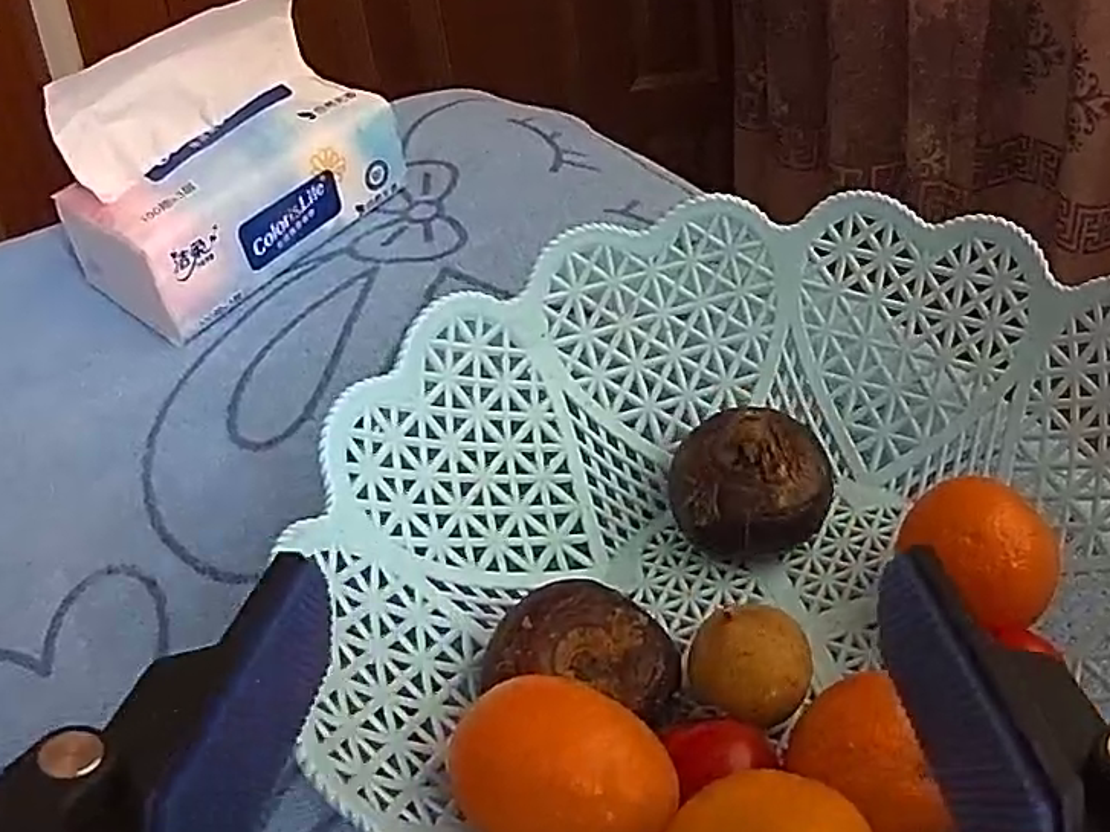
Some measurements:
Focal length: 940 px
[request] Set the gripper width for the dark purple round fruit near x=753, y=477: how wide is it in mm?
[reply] For the dark purple round fruit near x=753, y=477, the width is 41 millimeters.
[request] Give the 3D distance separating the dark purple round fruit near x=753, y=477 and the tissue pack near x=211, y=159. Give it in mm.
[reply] The Euclidean distance from the dark purple round fruit near x=753, y=477 to the tissue pack near x=211, y=159 measures 241 millimeters.
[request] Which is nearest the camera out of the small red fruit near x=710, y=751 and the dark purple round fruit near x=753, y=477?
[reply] Looking at the small red fruit near x=710, y=751 and the dark purple round fruit near x=753, y=477, the camera sits closer to the small red fruit.
